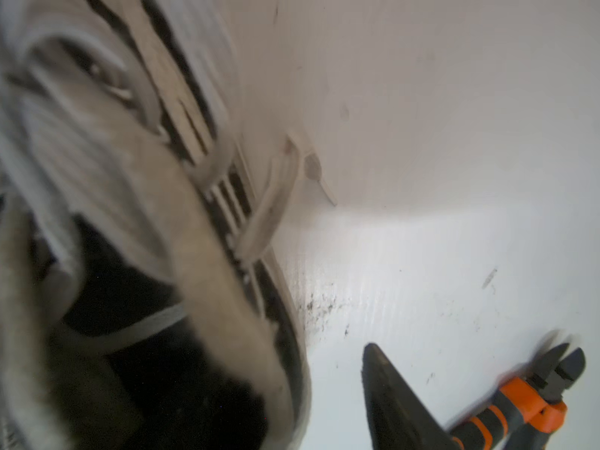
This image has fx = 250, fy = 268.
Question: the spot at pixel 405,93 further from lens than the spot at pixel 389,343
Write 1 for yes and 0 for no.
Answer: 0

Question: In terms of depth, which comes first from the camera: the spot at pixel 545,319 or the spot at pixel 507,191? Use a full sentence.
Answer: Comparing how far the spot at pixel 545,319 and the spot at pixel 507,191 are from the camera, the nearer is the spot at pixel 507,191.

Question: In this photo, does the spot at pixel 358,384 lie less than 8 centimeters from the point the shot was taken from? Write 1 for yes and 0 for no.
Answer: 0

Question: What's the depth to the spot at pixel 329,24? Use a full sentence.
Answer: The camera sees the spot at pixel 329,24 at a depth of 11.1 centimeters.

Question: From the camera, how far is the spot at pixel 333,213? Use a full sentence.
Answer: The range from the camera to the spot at pixel 333,213 is 13.7 centimeters.

